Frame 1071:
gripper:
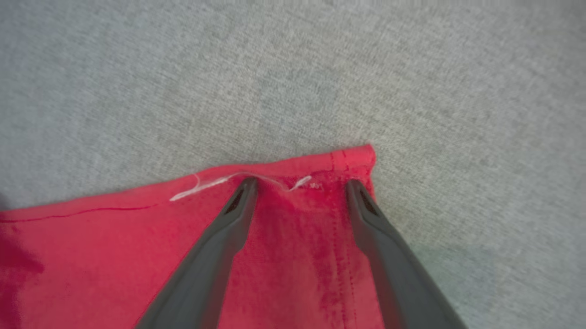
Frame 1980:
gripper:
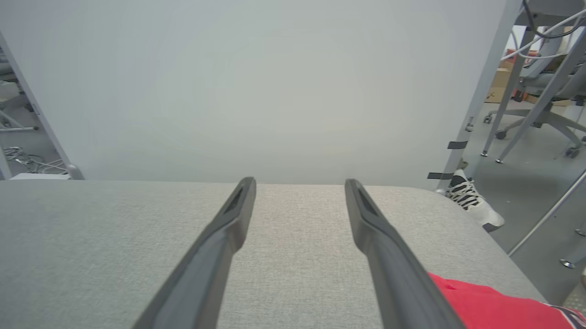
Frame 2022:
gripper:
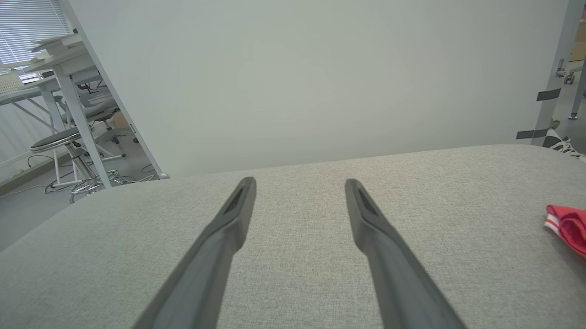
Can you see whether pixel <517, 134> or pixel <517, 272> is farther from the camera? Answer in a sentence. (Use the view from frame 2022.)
Pixel <517, 134> sits farther back.

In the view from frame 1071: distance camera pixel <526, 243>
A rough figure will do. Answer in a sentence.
I'd estimate 10 centimeters.

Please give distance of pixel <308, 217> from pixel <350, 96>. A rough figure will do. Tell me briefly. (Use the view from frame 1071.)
Estimated: 6 centimeters.

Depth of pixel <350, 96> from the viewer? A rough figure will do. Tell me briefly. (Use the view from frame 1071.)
Maybe 9 centimeters.

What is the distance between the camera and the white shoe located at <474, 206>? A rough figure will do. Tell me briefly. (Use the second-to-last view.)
70 centimeters or so.

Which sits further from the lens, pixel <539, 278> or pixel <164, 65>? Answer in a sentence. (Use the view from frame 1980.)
That would be pixel <539, 278>.

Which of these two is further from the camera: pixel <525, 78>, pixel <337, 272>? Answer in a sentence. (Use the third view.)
I'd go with pixel <525, 78>.

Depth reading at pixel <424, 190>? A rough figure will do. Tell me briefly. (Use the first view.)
Roughly 10 centimeters.

